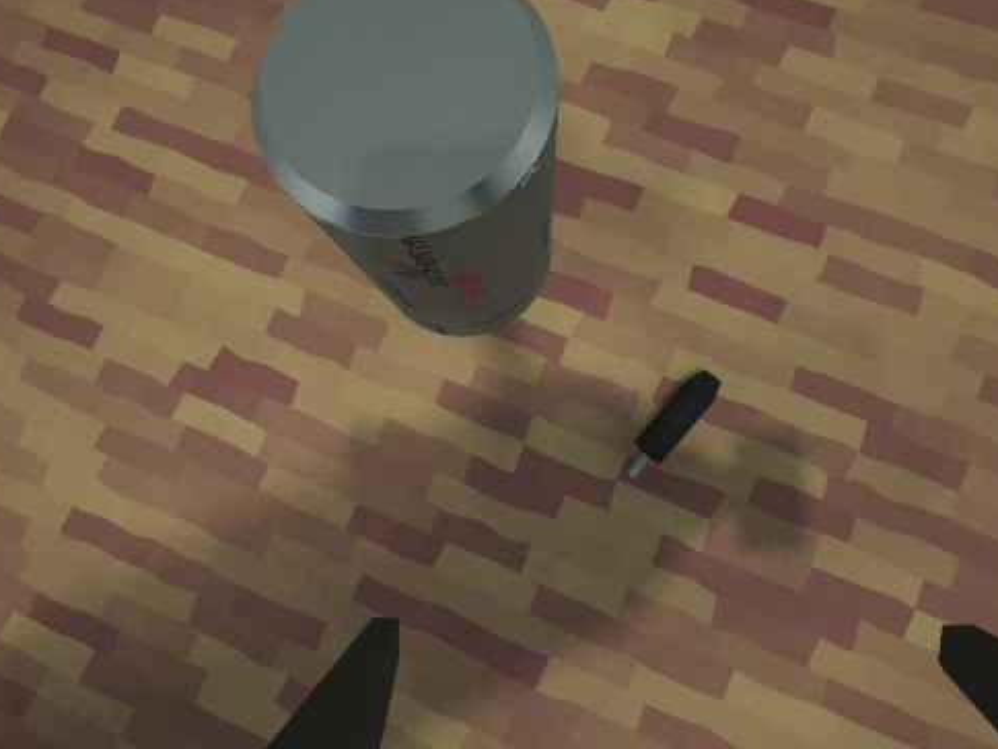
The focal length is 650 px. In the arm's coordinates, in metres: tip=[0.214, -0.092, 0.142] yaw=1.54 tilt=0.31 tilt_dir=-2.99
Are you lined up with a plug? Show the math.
Plug: pixel (673, 422)
Spot straight below the gripper: (609, 554)
Gap right in the image ~ 0.023 m
Gap up in the image ~ 0.047 m
Image right, in the arm's axes = (cos(yaw), sin(yaw)) = (cos(1.54), sin(1.54)) = (0.031, 1.000)
Image up, in the arm's axes = (-sin(yaw), cos(yaw)) = (-1.000, 0.031)
Move = gap right * image right + gap up * image up = 0.023 * (0.031, 1.000) + 0.047 * (-1.000, 0.031) = (-0.046, 0.024) m
Goal = tip + move = (0.214, -0.092) + (-0.046, 0.024) = (0.168, -0.068) m
Length of the move = sqrt((-0.046)**2 + 0.024**2) = 0.052 m
Lined up (within 0.02 m)? 0.052 >= 0.02, so no
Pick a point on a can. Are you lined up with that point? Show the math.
Can: pixel (418, 132)
Spot straight below the gripper: (609, 554)
Gap right in the image ~ -0.049 m
Gap up in the image ~ 0.100 m
Image right, in the arm's axes = (cos(yaw), sin(yaw)) = (cos(1.54), sin(1.54)) = (0.031, 1.000)
Image up, in the arm's axes = (-sin(yaw), cos(yaw)) = (-1.000, 0.031)
Move = gap right * image right + gap up * image up = -0.049 * (0.031, 1.000) + 0.100 * (-1.000, 0.031) = (-0.102, -0.046) m
Goal = tip + move = (0.214, -0.092) + (-0.102, -0.046) = (0.112, -0.138) m
Length of the move = sqrt((-0.102)**2 + (-0.046)**2) = 0.112 m
Lined up (within 0.02 m)? 0.112 >= 0.02, so no
